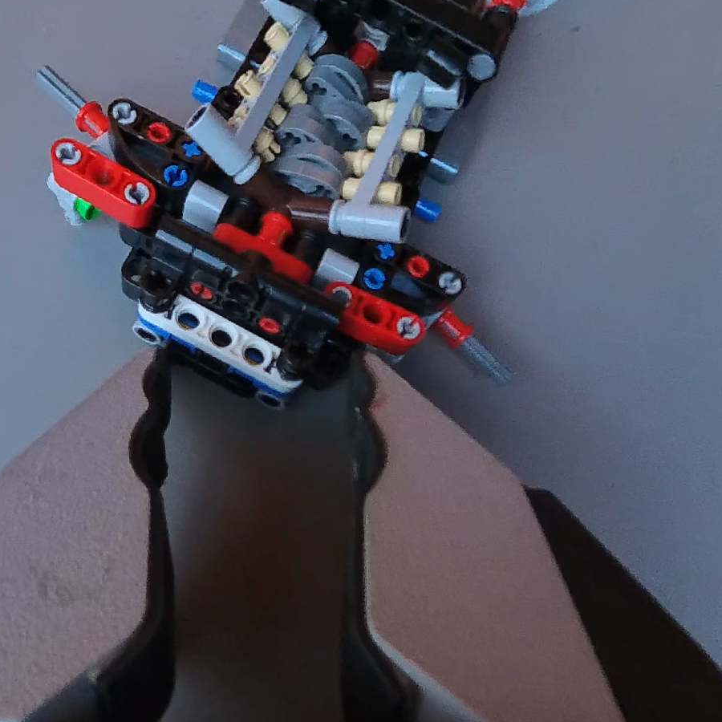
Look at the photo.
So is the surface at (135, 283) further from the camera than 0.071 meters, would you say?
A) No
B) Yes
B
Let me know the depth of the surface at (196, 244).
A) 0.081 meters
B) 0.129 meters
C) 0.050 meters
B
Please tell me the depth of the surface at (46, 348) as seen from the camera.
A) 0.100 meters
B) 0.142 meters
B
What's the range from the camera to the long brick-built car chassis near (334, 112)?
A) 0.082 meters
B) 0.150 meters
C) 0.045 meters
B
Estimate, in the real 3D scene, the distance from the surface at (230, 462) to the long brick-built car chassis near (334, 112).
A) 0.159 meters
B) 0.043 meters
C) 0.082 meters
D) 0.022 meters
C
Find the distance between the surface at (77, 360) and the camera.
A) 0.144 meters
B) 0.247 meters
A
